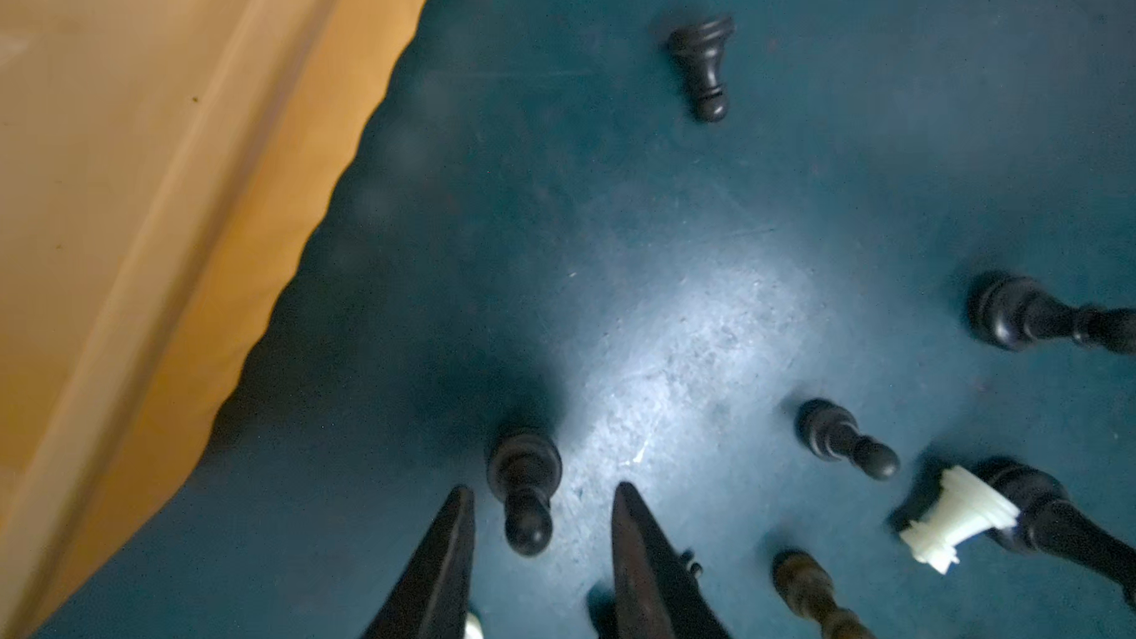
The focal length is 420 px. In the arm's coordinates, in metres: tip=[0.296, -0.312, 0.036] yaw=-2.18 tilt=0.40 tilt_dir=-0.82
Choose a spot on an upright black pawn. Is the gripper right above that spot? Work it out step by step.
Upright black pawn: pixel (522, 487)
Where the gripper would land: (542, 516)
Gap right in the image: about -0.004 m
Gap up in the image: about 0.002 m
Image right, in the arm's axes = (cos(yaw), sin(yaw)) = (cos(-2.18), sin(-2.18)) = (-0.572, -0.820)
Image up, in the arm's axes = (-sin(yaw), cos(yaw)) = (0.820, -0.572)
Move = gap right * image right + gap up * image up = -0.004 * (-0.572, -0.820) + 0.002 * (0.820, -0.572) = (0.004, 0.002) m
New position = tip + move = (0.296, -0.312) + (0.004, 0.002) = (0.300, -0.310) m
Distance to move = sqrt(0.004^2 + 0.002^2) = 0.004 m
Lined up (within 0.02 m)? 0.004 < 0.02, so yes
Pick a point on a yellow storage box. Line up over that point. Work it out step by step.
Yellow storage box: pixel (109, 173)
Where the gripper would land: (542, 516)
Gap right in the image: about -0.103 m
Gap up in the image: about 0.074 m
Image right, in the arm's axes = (cos(yaw), sin(yaw)) = (cos(-2.18), sin(-2.18)) = (-0.572, -0.820)
Image up, in the arm's axes = (-sin(yaw), cos(yaw)) = (0.820, -0.572)
Move = gap right * image right + gap up * image up = -0.103 * (-0.572, -0.820) + 0.074 * (0.820, -0.572) = (0.120, 0.042) m
New position = tip + move = (0.296, -0.312) + (0.120, 0.042) = (0.416, -0.270) m
Distance to move = sqrt(0.120^2 + 0.042^2) = 0.127 m
Already lined up (within 0.02 m)? 0.127 >= 0.02, so no
